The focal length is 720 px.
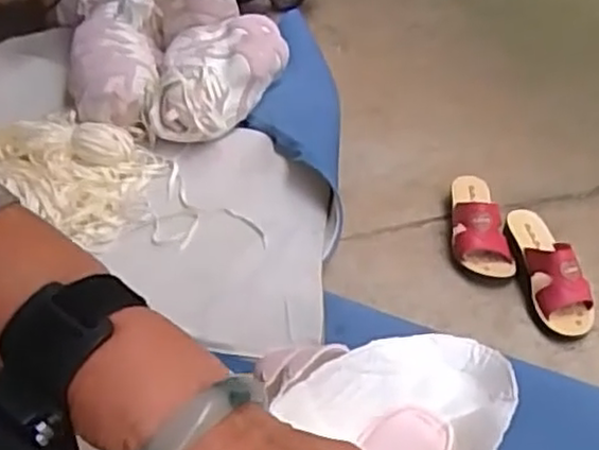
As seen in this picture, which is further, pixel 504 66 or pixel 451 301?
pixel 504 66

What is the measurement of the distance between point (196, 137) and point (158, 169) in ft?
0.277

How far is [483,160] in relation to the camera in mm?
1255

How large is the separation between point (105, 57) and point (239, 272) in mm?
464

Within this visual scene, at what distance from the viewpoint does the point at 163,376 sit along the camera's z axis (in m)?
0.272

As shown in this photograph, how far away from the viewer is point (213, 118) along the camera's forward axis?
120.7cm

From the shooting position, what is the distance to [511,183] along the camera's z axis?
1.226 m

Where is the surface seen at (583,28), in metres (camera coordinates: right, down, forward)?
(0.668, -0.463, 1.658)

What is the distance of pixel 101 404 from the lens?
0.268m

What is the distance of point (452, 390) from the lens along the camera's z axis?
58.2 cm

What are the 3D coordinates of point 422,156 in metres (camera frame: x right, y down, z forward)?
(0.219, -0.122, 1.272)

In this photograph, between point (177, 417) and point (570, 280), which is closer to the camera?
point (177, 417)

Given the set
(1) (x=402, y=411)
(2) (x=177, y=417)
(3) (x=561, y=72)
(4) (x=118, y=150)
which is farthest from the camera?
(3) (x=561, y=72)

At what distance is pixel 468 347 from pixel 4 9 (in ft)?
3.941

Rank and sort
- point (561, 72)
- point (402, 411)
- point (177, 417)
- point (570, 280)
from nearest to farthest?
point (177, 417)
point (402, 411)
point (570, 280)
point (561, 72)

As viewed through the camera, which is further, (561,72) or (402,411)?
(561,72)

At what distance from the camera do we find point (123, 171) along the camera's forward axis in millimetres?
1201

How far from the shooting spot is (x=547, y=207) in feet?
3.931

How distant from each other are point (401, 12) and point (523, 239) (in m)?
0.867

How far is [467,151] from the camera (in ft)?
4.149

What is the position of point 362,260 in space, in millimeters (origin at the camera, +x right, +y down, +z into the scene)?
(97, 55, 1114)

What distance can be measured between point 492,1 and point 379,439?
1.457 m

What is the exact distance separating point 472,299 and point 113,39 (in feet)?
2.477
